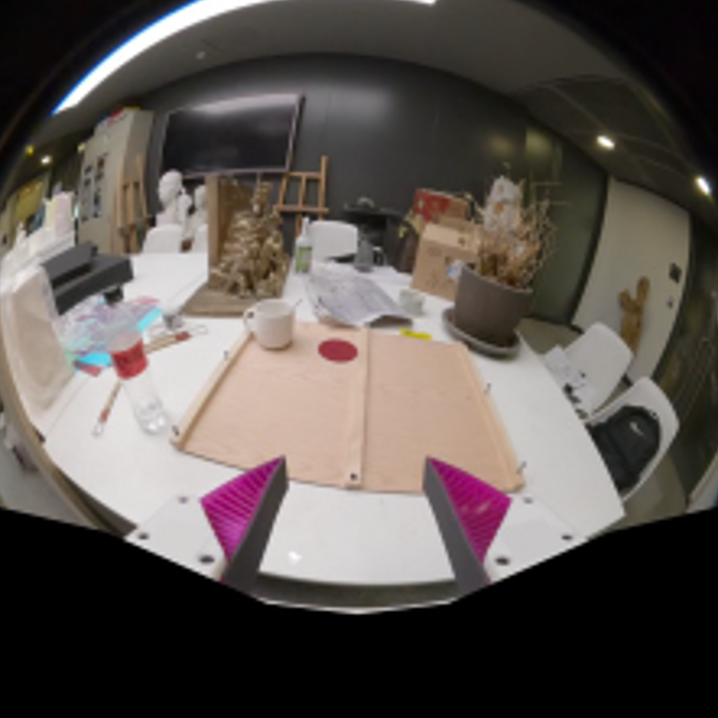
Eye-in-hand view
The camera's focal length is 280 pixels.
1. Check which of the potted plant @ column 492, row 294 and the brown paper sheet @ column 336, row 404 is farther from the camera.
potted plant
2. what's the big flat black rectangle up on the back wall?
a TV or display screen
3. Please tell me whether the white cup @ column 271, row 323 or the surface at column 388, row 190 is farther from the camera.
surface at column 388, row 190
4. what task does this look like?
probably moving the mug onto the round marker
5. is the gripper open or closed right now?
It's open, with a wide gap between the two fingers.
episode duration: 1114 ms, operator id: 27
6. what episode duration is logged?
The logged episode duration is 1114 ms.
